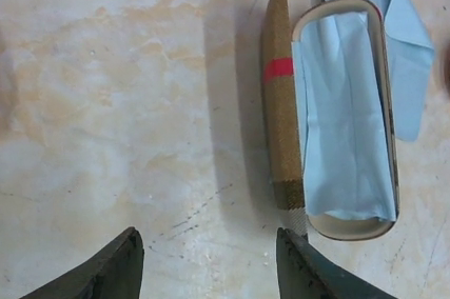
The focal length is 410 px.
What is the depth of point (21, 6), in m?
0.23
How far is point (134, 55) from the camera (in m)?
0.25
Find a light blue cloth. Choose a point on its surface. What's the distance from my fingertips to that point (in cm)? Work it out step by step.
Where the fingertips would meet: pixel (210, 240), depth ≈ 14.9 cm
Light blue cloth: pixel (341, 125), depth ≈ 27.4 cm
Forward = object depth - fingertip depth = 27.4 - 14.9 = 12.5 cm
Right of the fingertips ≈ 8.9 cm
Down from the fingertips ≈ -6.0 cm
Straight-line distance = √(forward² + right² + down²) = √(12.5² + 8.9² + (-6.0)²) = 16.5 cm
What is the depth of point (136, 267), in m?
0.14
